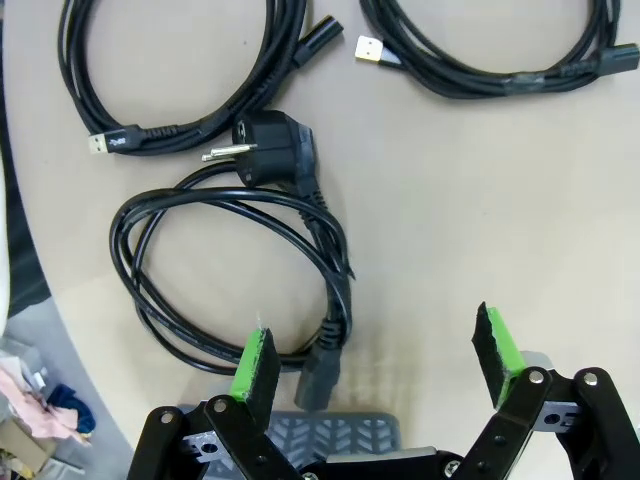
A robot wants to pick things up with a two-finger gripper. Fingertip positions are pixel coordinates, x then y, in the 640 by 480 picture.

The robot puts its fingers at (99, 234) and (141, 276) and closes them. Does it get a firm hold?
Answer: No

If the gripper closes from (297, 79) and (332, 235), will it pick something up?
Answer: No

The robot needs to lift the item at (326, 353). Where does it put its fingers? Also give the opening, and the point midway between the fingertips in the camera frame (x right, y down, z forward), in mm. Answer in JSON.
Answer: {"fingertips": [[209, 102], [248, 249]], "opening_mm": 87, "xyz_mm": [-52, -38, 196]}

